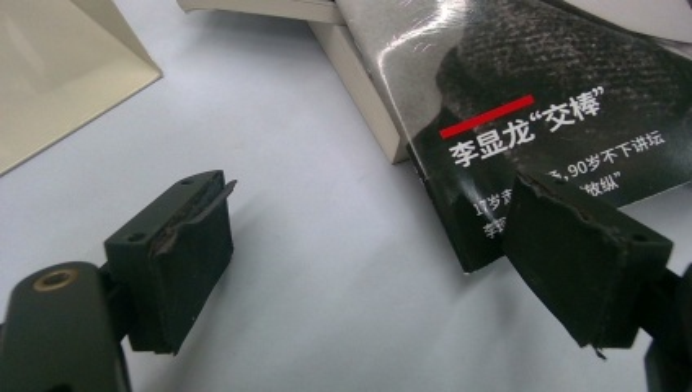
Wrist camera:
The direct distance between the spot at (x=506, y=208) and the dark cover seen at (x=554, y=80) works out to 45 mm.
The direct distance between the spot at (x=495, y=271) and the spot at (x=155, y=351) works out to 92 mm.
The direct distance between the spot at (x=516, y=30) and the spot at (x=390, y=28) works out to 39 mm.
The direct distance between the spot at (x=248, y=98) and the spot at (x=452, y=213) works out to 82 mm.
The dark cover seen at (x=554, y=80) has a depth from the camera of 105 mm.
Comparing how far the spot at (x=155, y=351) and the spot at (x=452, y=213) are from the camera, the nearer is the spot at (x=155, y=351).
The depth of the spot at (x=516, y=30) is 109 mm.
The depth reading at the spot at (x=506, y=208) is 93 mm.
